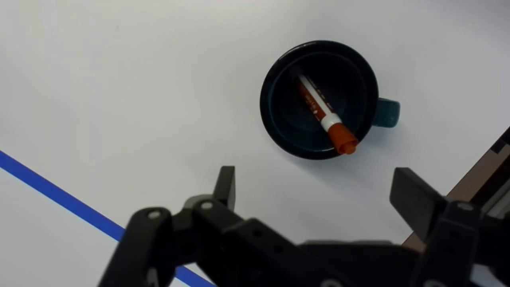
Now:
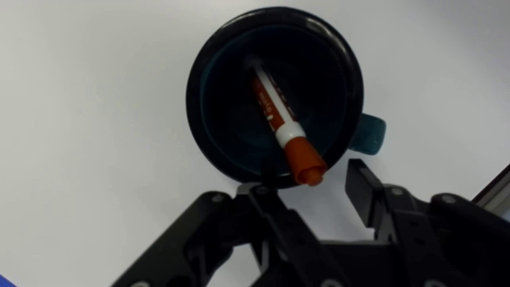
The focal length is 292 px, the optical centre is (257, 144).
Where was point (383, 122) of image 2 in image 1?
[397, 103]
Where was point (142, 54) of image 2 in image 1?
[215, 75]
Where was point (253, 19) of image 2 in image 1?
[298, 52]
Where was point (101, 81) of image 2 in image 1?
[189, 98]
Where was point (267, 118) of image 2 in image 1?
[313, 112]
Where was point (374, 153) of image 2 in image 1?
[393, 126]
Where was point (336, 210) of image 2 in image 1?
[372, 171]
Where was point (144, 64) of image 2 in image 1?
[217, 82]
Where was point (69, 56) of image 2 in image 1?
[165, 85]
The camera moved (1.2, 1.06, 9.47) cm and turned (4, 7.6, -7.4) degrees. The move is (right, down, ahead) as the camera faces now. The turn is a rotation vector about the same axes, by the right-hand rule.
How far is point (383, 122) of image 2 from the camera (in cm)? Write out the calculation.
Match in image 1: (397, 103)
Lens distortion: small
Without the rotation = (397, 103) rotated by (-4, -7.6, 7.4) degrees = (354, 140)
Disparity in x = 354 - 383 = -29 px
Pixels from centre = 354 - 257 = 97 px
Depth = (focal length · move right - pixels from centre · move ahead) / disparity = (292 · 1.2 - 97 · 9.47) / (-29) = (350.4 - 918.59) / (-29) = -568.19 / (-29) = 19.6 cm
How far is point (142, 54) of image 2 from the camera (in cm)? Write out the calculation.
Match in image 1: (215, 75)
Lens distortion: small
Without the rotation = (215, 75) rotated by (-4, -7.6, 7.4) degrees = (184, 87)
Disparity in x = 184 - 142 = 42 px
Pixels from centre = 184 - 257 = -73 px
Depth = (focal length · move right - pixels from centre · move ahead) / disparity = (292 · 1.2 - (-73) · 9.47) / 42 = (350.4 - (-691.31)) / 42 = 1041.71 / 42 = 24.8 cm
